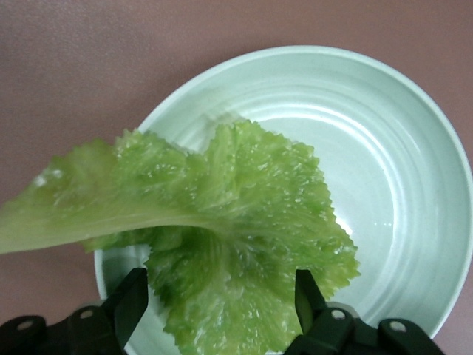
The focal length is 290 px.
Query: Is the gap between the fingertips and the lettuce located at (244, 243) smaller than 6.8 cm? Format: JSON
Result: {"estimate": true}
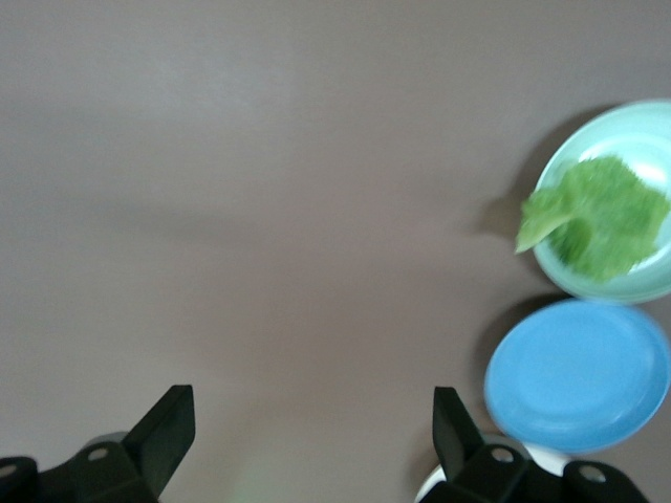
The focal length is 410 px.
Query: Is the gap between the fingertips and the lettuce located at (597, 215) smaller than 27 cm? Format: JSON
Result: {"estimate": false}
